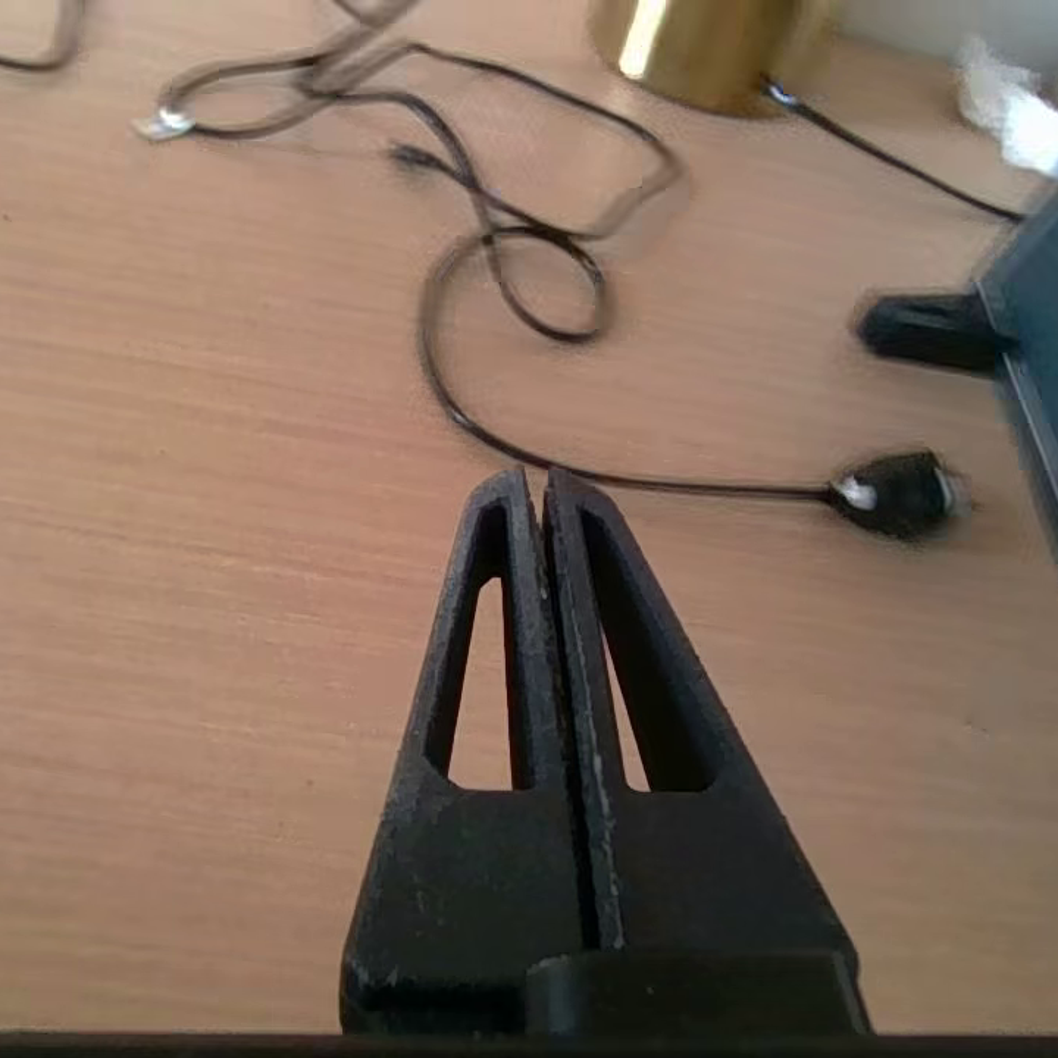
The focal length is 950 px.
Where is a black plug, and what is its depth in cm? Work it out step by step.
Position in the image: (895, 494)
Endpoints: (843, 517), (956, 479)
Size in pixels = sqrt((956 - 843)**2 + (517 - 479)**2) = 119 px
Real size ~ 4.3 cm
Depth = focal length * real size / size in pixels = 950 * 4.3 / 119 = 34.3 cm
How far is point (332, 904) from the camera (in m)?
0.23
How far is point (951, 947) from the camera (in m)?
0.26
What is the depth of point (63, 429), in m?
0.30
